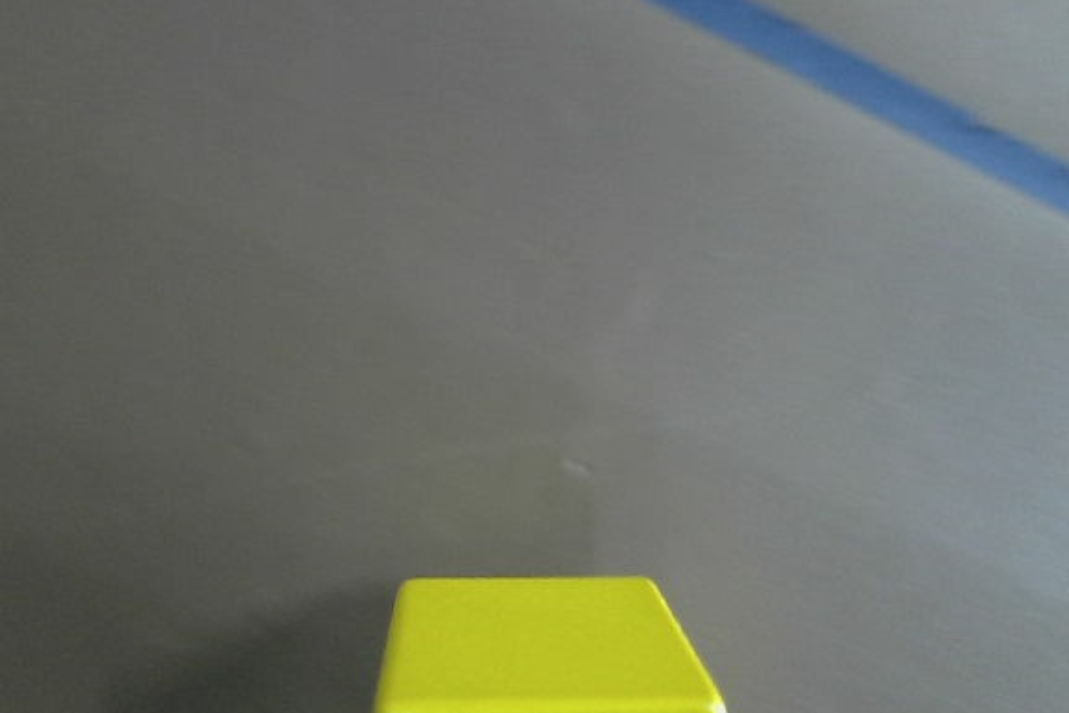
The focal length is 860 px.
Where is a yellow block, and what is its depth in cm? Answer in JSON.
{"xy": [502, 667], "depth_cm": 12.0}
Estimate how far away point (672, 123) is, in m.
0.176
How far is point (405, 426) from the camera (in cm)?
17.5
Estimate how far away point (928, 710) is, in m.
0.188
